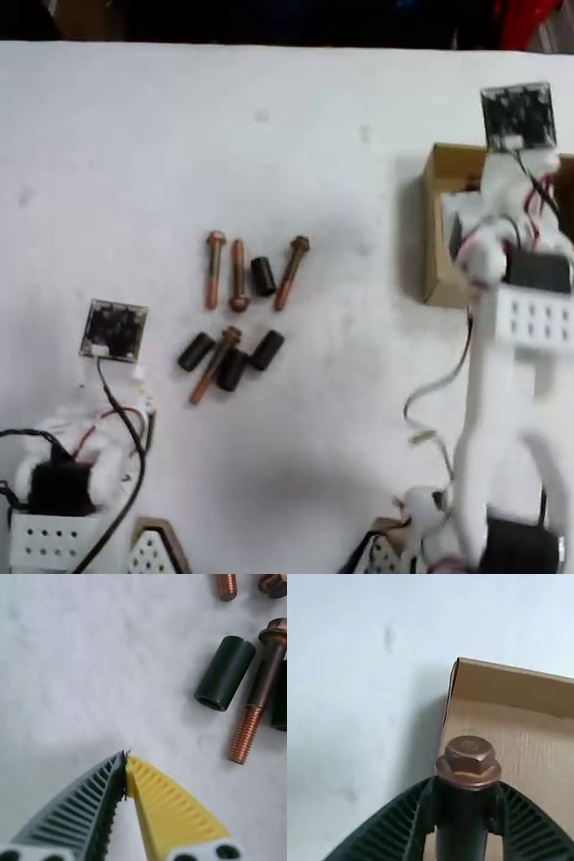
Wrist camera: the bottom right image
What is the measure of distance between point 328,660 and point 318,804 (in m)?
0.123

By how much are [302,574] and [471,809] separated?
1.069 ft

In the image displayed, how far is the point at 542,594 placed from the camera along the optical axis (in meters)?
0.370

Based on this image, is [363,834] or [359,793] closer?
[363,834]

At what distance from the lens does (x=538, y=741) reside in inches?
11.34

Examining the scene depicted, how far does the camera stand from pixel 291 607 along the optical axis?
344 millimetres

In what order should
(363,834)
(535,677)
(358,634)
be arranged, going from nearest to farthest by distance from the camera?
(363,834) < (535,677) < (358,634)

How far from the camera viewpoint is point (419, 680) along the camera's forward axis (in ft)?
1.015

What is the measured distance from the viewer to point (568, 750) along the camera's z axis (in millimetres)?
289

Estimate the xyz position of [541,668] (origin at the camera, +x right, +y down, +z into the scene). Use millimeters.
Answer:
(103, -46, 323)

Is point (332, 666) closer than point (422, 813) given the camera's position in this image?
No

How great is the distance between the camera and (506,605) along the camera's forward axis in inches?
14.18

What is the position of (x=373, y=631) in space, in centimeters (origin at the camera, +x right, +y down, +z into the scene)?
(-5.1, -7.7, 33.2)

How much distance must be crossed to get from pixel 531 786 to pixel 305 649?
22.1 cm

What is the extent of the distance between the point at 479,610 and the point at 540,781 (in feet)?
0.594

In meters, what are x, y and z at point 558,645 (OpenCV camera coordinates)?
(0.125, -0.070, 0.337)

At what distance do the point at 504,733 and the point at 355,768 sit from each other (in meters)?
0.120

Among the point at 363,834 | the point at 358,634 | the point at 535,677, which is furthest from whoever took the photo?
the point at 358,634

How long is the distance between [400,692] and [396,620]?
0.080 m

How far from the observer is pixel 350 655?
318 mm

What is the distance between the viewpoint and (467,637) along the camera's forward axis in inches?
13.20

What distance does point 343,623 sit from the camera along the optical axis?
1.104ft

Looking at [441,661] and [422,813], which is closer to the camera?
[422,813]
